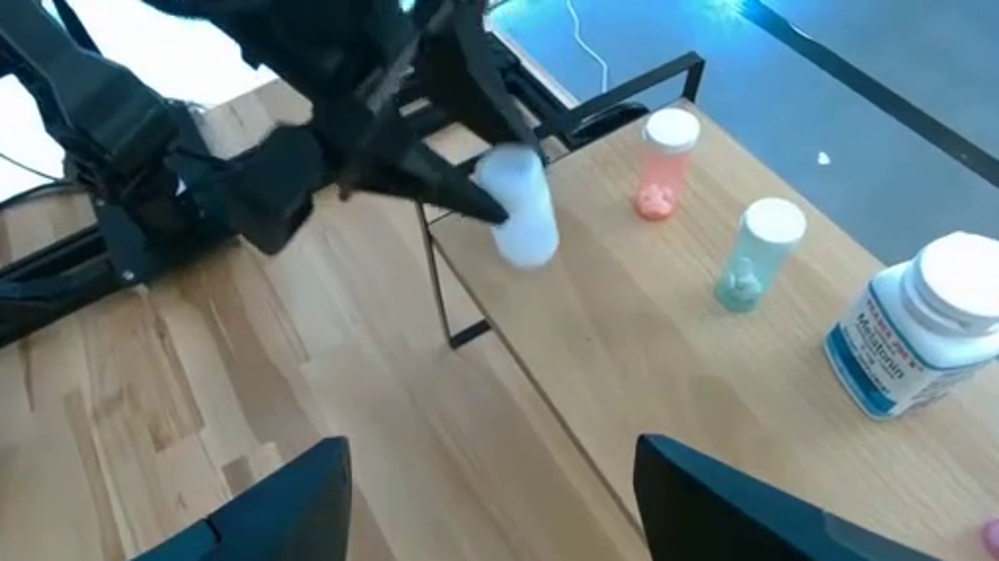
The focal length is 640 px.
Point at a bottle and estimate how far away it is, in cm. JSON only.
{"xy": [519, 206], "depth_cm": 30.6}
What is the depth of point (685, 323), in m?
0.341
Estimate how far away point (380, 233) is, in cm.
58.5
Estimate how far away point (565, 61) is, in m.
1.988
